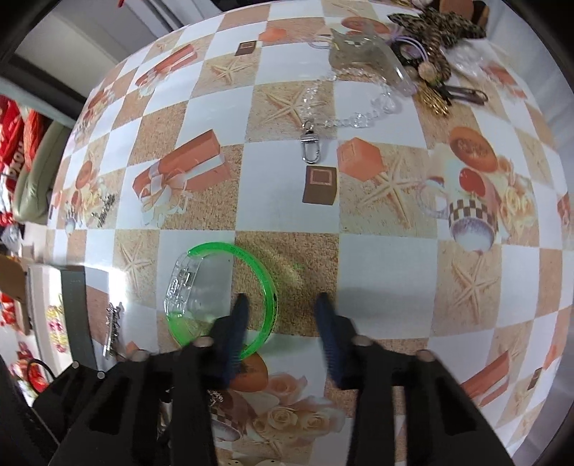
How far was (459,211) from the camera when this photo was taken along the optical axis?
0.372 feet

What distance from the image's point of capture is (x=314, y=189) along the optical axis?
0.135m

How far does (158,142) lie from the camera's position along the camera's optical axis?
0.548 feet

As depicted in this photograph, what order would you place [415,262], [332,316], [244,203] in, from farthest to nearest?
[244,203]
[415,262]
[332,316]

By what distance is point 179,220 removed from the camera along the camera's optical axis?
0.153m

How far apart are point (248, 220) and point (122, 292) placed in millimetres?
138

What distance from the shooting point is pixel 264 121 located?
146mm

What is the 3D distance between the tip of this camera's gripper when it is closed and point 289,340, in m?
0.024

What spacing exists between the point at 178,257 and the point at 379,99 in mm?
194

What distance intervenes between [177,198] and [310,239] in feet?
0.347

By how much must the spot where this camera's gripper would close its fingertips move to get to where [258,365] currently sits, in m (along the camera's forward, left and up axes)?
(0.002, 0.017, -0.044)

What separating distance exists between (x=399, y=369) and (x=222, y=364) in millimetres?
67

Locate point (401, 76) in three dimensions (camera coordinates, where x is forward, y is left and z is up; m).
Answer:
(0.112, -0.091, 0.127)

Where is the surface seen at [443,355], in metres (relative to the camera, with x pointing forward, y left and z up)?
(0.107, -0.112, -0.076)

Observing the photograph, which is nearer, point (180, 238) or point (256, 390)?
point (256, 390)

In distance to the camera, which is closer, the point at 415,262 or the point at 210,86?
the point at 415,262

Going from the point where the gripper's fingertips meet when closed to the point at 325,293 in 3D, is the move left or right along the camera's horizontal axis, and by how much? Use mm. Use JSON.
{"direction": "right", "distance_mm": 23}

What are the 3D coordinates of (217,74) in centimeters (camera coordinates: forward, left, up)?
(16.2, 6.3, 16.7)

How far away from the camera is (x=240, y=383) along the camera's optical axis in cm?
13.2

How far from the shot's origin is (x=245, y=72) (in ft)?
0.509

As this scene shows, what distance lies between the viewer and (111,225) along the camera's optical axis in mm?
171

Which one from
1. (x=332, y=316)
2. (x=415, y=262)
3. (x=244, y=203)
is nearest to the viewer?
(x=332, y=316)

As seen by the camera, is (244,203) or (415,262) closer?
(415,262)

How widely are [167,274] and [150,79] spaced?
0.820ft

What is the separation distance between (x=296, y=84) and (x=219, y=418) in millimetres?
278

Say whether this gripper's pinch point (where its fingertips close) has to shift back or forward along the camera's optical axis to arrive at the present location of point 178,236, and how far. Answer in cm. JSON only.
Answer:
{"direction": "forward", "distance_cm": 2.2}

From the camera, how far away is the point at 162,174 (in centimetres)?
16.1
